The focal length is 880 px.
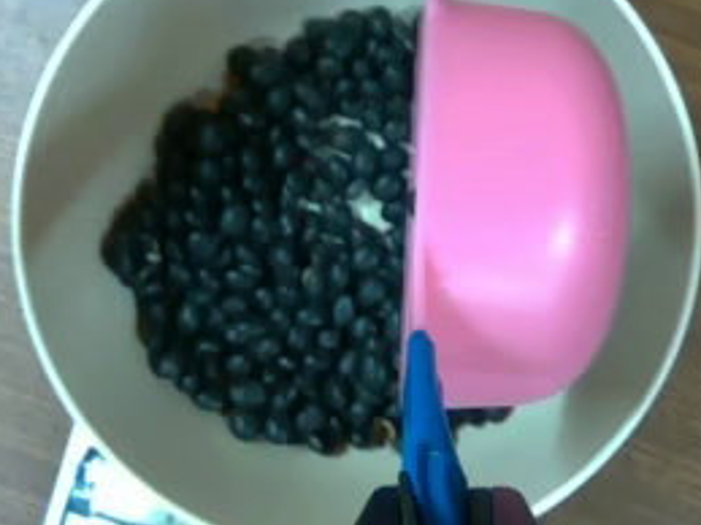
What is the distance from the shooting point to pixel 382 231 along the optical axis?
0.880 feet

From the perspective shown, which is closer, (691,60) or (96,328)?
(96,328)

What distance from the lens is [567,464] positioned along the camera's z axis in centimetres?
21.1

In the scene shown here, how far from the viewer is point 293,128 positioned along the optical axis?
26.6 centimetres

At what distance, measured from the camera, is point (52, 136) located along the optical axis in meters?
0.227

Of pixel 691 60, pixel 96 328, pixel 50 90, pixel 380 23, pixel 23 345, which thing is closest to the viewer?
pixel 50 90

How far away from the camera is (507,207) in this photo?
0.412ft

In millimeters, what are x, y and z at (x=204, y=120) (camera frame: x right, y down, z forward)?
(-42, -42, 265)

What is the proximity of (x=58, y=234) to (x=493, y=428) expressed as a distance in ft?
0.430

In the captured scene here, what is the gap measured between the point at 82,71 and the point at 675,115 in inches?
5.79

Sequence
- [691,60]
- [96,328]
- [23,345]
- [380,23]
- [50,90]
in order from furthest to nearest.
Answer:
1. [23,345]
2. [691,60]
3. [380,23]
4. [96,328]
5. [50,90]

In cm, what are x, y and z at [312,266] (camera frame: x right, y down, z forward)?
(-1.0, 0.1, 26.3)

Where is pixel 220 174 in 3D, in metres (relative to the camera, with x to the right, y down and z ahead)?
(-0.037, -0.026, 0.263)

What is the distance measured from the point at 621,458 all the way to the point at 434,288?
0.679 feet

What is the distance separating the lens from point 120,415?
0.762 feet

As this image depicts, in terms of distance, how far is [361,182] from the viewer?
0.266 meters

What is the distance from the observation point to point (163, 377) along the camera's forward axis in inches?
9.90

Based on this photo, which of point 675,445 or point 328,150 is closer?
point 328,150

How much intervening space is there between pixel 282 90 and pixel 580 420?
0.421 ft

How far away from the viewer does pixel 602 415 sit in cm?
21.4

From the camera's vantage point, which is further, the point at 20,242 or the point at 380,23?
the point at 380,23

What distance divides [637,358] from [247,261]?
11.5 cm

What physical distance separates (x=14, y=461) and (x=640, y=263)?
0.235 m
